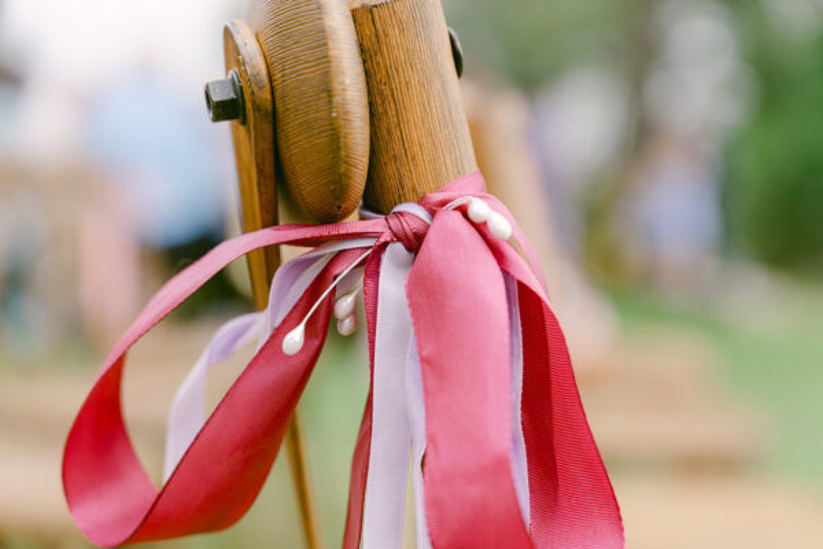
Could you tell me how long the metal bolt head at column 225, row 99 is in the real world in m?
It comes to about 0.013 m.
